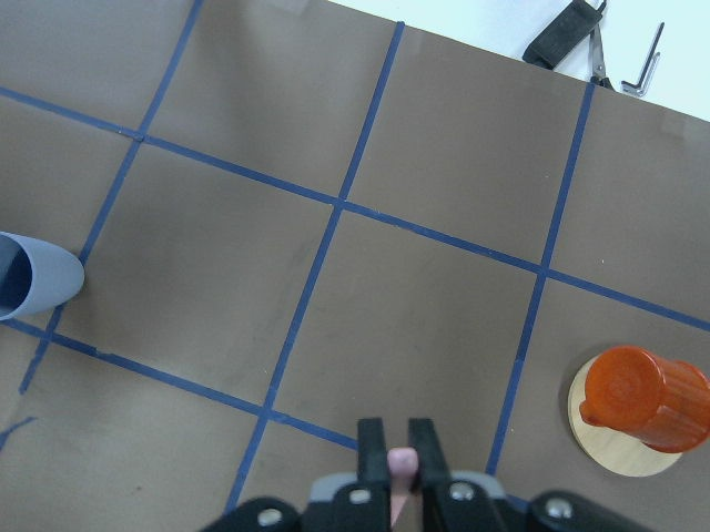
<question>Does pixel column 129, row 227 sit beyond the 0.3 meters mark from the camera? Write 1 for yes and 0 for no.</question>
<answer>1</answer>
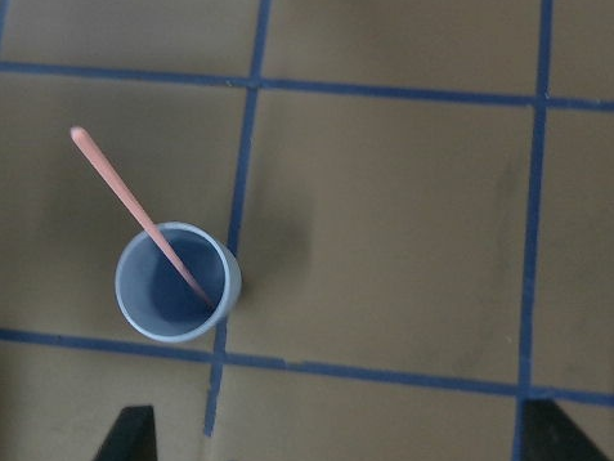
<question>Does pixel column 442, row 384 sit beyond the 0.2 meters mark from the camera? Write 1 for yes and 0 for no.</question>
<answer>1</answer>
